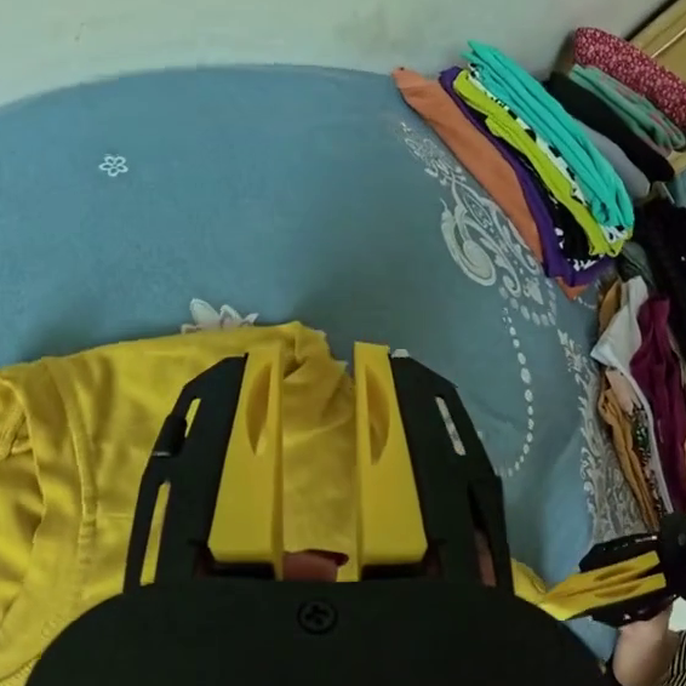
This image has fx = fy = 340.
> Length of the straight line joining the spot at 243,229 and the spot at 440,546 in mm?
about 289 mm
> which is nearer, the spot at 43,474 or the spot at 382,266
the spot at 43,474
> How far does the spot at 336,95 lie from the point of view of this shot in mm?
about 451 mm
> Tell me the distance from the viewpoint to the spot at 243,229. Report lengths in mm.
about 288 mm
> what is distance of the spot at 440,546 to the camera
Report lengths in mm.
about 62 mm
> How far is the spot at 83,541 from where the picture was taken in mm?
about 147 mm
